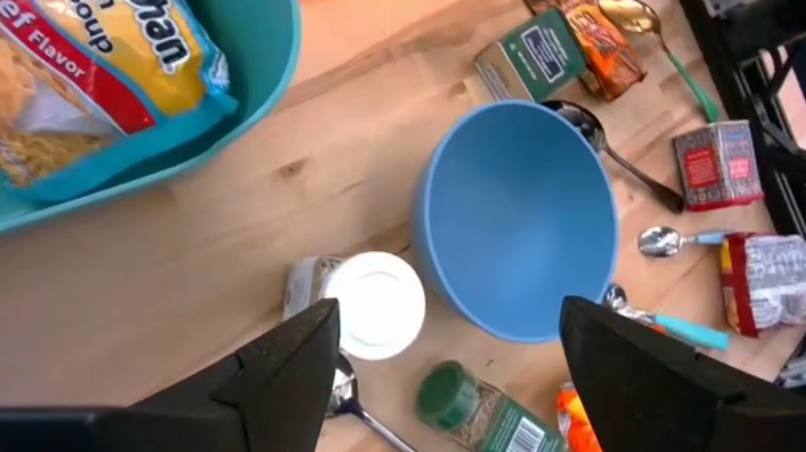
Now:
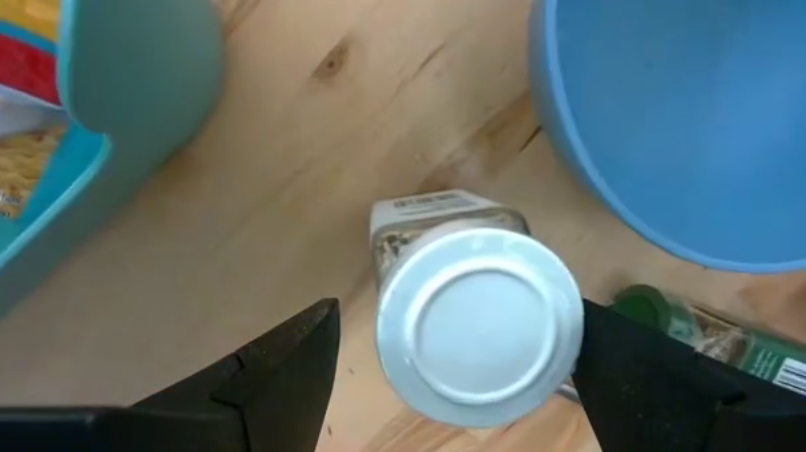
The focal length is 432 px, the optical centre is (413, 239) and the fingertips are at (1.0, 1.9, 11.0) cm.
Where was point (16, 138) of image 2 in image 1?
[74, 136]
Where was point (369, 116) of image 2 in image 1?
[304, 208]
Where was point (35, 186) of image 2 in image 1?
[55, 171]
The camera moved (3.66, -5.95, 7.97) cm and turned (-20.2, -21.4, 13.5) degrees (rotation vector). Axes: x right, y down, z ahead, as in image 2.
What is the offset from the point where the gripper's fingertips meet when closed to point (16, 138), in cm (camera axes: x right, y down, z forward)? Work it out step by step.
In image 1: (74, 136)
Lens distortion: small
Corrected for the turn = (74, 136) rotated by (20.2, 21.4, -13.5) degrees = (232, 57)
Shift in x = 232 - 16 = 216 px
Pixels from centre = 232 - 413 = -181 px
Depth = (focal length * move right - pixels from centre * move ahead) / shift = (432 * 3.66 - (-181) * 7.97) / 216 = (1581.12 - (-1442.57)) / 216 = 3023.69 / 216 = 14.0 cm
Right of the camera = (x - centre x) * depth / focal length = (16 - 413) * 14.0 / 432 = -12.9 cm
Down from the camera = (y - centre y) * depth / focal length = (138 - 239) * 14.0 / 432 = -3.3 cm
From the fingertips = (right, down, depth) - fingertips = (-12.9, -3.3, 14.0) - (1.0, 1.9, 11.0) = (-13.9, -5.2, 3.0) cm
Between the fingers? no
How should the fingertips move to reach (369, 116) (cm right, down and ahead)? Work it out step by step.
In image 1: (304, 208)
Lens distortion: small
Corrected for the turn = (304, 208) rotated by (20.2, 21.4, -13.5) degrees = (442, 56)
Shift in x = 442 - 369 = 73 px
Pixels from centre = 442 - 413 = 29 px
Depth = (focal length * move right - pixels from centre * move ahead) / shift = (432 * 3.66 - 29 * 7.97) / 73 = (1581.12 - 231.13) / 73 = 1349.99 / 73 = 18.5 cm
Right of the camera = (x - centre x) * depth / focal length = (369 - 413) * 18.5 / 432 = -1.9 cm
Down from the camera = (y - centre y) * depth / focal length = (116 - 239) * 18.5 / 432 = -5.3 cm
From the fingertips = (right, down, depth) - fingertips = (-1.9, -5.3, 18.5) - (1.0, 1.9, 11.0) = (-2.9, -7.2, 7.5) cm
Between the fingers? no
